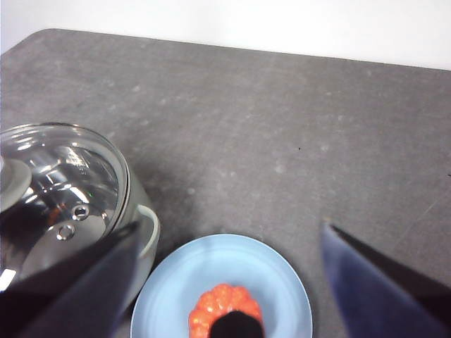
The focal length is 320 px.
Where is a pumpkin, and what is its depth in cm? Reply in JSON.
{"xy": [226, 298], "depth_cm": 33.0}
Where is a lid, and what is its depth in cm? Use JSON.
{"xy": [69, 207], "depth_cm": 44.0}
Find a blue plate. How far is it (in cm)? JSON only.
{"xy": [235, 260], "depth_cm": 41.1}
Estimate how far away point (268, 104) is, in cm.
61.0
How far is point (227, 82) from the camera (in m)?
0.664
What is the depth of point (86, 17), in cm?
82.5
